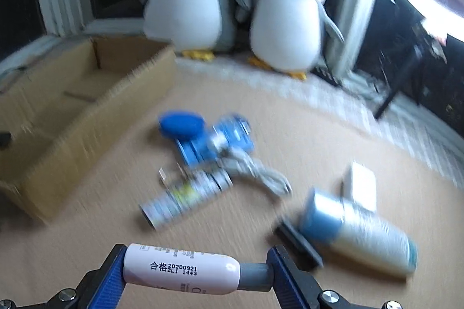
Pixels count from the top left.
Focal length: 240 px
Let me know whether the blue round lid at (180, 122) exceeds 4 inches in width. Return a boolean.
false
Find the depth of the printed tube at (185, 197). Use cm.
19.7
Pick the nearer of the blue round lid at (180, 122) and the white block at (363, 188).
white block
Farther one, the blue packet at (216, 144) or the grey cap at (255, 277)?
blue packet
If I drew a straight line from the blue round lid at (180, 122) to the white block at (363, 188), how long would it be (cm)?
19.9
